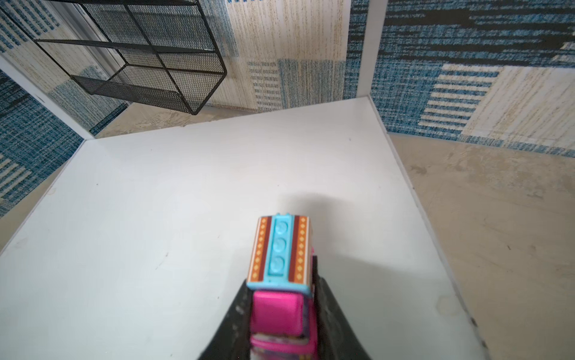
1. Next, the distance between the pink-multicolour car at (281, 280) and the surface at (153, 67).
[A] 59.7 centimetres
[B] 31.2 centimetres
[A] 59.7 centimetres
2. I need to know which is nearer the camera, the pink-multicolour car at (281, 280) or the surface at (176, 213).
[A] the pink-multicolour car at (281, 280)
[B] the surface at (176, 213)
[A] the pink-multicolour car at (281, 280)
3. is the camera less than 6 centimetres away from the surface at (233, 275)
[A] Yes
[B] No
[B] No
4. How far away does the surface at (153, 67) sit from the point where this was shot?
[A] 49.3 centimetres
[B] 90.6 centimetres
[A] 49.3 centimetres
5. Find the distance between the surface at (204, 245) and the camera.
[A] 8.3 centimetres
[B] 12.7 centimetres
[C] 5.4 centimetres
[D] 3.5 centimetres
[B] 12.7 centimetres
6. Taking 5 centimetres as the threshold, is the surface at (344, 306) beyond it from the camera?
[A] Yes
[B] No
[A] Yes
